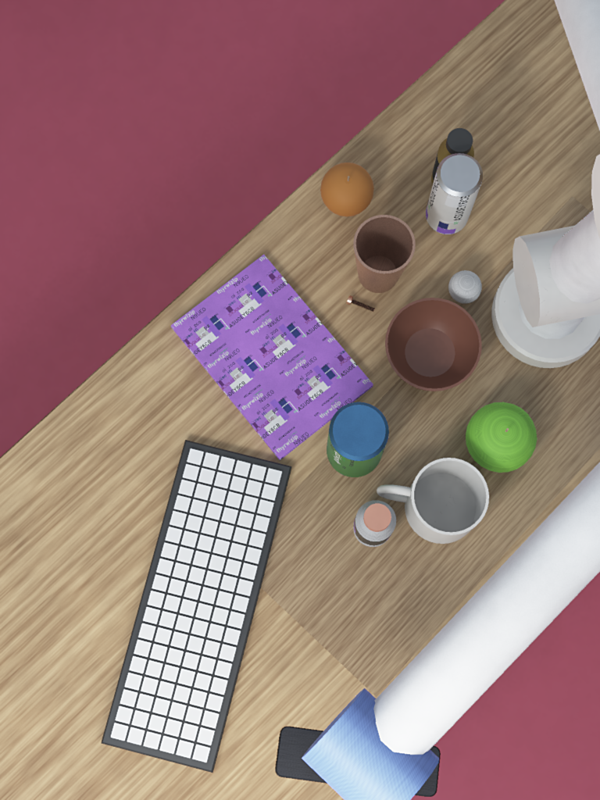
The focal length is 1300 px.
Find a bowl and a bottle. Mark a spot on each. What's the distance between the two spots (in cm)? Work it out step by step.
Bowl: pixel (433, 344), depth ~ 157.4 cm
Bottle: pixel (374, 523), depth ~ 143.6 cm
Offset across the image ~ 21.8 cm
Depth offset = 157.4 - 143.6 = 13.8 cm
Total distance = sqrt(offset across the image**2 + depth offset**2) = sqrt(21.8**2 + 13.8**2) = 25.8 cm
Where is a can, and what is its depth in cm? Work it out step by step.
Pixel: (356, 439)
Edge pixels: (329, 430), (384, 448)
Size in the image = sqrt((384 - 329)**2 + (448 - 430)**2) = 58 px
Physical size ~ 6.3 cm
Distance from the camera = focal length * physical size / size in the image = 1300 * 6.3 / 58 = 141.2 cm
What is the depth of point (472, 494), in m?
1.535
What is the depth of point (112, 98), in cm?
256.3
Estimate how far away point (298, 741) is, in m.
1.229
